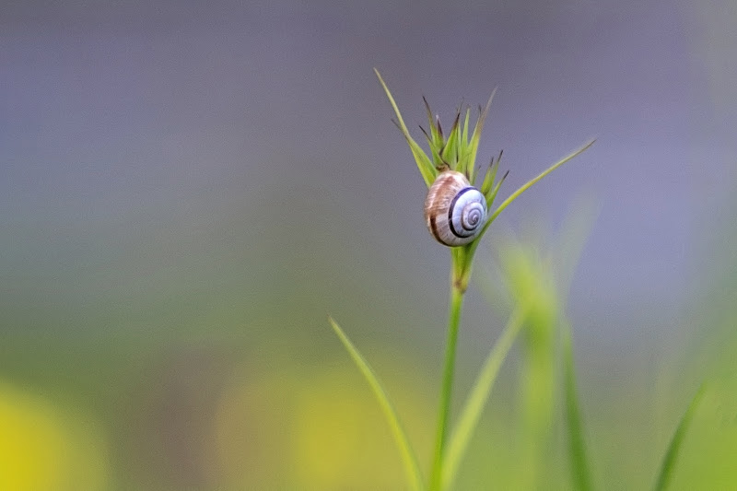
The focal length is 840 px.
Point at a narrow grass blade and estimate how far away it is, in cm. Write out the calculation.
Pixel: (478, 397)
Endpoints: (441, 487), (519, 307)
Apparent span = √((519 - 441)² + (487 - 307)²) = 196 px
True span ≈ 3.8 cm
Distance from the camera = focal length · true span / apparent span = 840 · 3.8 / 196 = 16.3 cm
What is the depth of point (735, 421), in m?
0.167
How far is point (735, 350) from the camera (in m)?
0.166
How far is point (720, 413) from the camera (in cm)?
16.9
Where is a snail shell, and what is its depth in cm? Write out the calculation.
Pixel: (454, 209)
Endpoints: (449, 170), (460, 245)
Apparent span = √((460 - 449)² + (245 - 170)²) = 76 px
True span ≈ 1.4 cm
Distance from the camera = focal length · true span / apparent span = 840 · 1.4 / 76 = 15.5 cm
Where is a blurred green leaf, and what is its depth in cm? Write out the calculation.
Pixel: (385, 408)
Endpoints: (332, 318), (422, 487)
Apparent span = √((422 - 332)² + (487 - 318)²) = 191 px
True span ≈ 3.4 cm
Distance from the camera = focal length · true span / apparent span = 840 · 3.4 / 191 = 15.0 cm
